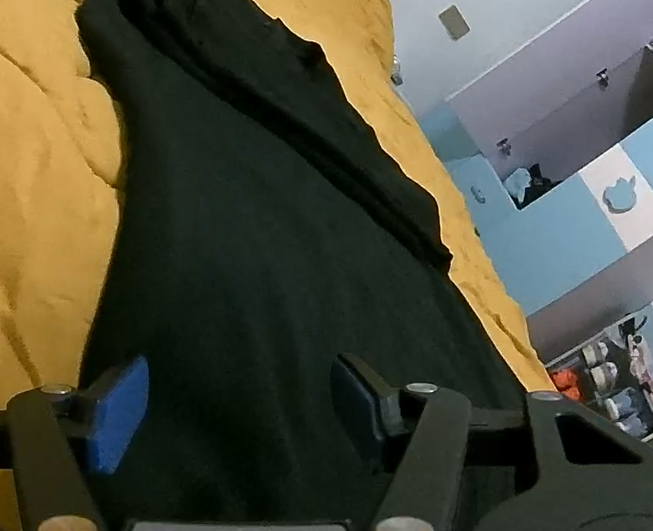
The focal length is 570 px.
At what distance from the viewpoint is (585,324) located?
2.12 metres

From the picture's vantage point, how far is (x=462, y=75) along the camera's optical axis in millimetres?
2591

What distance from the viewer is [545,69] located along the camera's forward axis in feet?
7.03

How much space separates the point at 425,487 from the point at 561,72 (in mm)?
2445

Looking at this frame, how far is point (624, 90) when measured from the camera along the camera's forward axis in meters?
2.26

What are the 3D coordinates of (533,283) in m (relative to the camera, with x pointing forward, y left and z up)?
(2.012, -0.759, -0.071)

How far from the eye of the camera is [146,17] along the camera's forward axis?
34.6 cm

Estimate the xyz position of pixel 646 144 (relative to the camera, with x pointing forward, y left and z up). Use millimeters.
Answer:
(1906, -1227, 424)

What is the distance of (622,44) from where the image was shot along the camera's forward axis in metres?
2.09

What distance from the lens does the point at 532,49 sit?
2.07m

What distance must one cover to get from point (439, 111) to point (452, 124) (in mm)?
115

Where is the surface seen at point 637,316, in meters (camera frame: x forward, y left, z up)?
(2.083, -1.264, -0.219)

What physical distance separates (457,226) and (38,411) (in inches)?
41.65

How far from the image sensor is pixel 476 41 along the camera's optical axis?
2459 mm

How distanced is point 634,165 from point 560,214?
1.147 feet

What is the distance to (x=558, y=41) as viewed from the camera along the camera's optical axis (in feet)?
6.74
